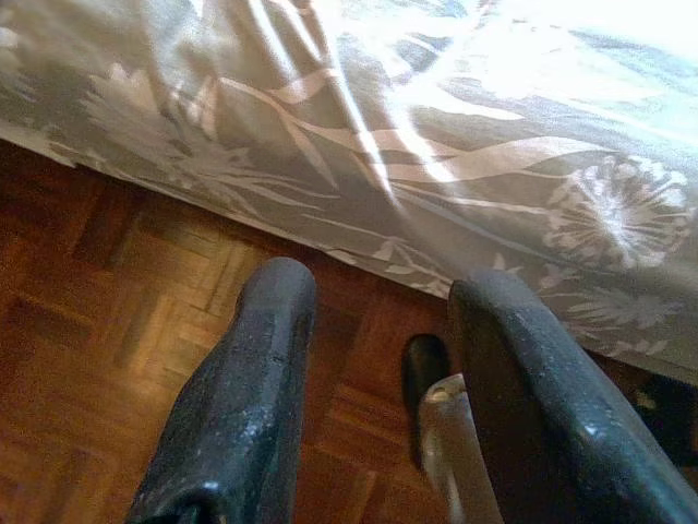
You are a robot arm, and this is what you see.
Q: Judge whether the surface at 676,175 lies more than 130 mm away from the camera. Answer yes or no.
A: Yes
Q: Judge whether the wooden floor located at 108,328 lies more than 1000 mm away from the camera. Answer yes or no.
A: No
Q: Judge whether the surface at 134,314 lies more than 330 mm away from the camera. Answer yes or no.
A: Yes
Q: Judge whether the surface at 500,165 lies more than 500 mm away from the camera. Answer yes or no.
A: No
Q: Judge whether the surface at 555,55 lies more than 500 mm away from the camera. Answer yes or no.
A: No
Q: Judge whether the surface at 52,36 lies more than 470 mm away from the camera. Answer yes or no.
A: No
